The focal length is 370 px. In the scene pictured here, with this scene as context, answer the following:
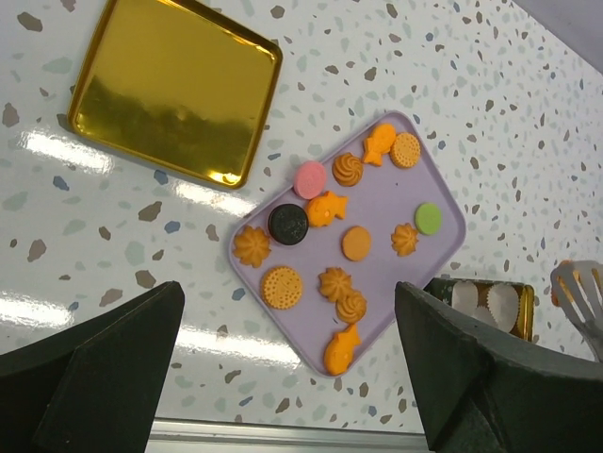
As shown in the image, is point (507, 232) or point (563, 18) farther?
point (563, 18)

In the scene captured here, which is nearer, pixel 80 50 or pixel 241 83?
pixel 80 50

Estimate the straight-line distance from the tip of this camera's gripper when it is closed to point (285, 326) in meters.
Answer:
0.283

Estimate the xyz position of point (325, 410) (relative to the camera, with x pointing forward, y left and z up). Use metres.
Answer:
(0.441, -0.022, -0.218)

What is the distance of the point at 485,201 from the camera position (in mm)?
571

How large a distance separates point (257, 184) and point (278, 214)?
0.045 meters

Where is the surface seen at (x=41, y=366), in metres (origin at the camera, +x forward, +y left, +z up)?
(0.070, 0.051, -0.026)

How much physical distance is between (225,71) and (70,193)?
0.198m

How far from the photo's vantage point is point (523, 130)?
615 mm

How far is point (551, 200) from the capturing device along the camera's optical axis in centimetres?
64.5

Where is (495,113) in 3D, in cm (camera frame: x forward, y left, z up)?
(58.5, -30.1, 18.6)

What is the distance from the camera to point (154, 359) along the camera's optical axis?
0.120 meters

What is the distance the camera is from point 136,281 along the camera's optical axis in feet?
1.165

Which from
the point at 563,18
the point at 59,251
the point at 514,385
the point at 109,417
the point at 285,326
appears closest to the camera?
the point at 514,385

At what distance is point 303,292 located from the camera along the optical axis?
428mm

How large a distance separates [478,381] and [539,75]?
2.412 feet

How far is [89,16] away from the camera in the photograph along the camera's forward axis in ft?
1.124

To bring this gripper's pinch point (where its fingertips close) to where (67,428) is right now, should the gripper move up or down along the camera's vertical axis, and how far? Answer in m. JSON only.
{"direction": "down", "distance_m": 0.017}

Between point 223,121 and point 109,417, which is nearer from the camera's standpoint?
point 109,417

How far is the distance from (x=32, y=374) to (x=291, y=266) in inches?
14.08

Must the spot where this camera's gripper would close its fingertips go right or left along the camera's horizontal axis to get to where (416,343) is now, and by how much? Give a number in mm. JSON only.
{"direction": "right", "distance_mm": 44}

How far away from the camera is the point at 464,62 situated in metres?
0.558

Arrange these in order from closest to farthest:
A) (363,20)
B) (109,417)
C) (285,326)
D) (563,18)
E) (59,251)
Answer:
(109,417)
(59,251)
(285,326)
(363,20)
(563,18)

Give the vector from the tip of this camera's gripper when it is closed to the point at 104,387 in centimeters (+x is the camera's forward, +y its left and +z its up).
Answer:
(-5.9, 4.2, -1.4)

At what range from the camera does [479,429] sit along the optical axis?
7.9cm

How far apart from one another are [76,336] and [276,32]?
1.384 feet

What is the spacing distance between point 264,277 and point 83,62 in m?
0.267
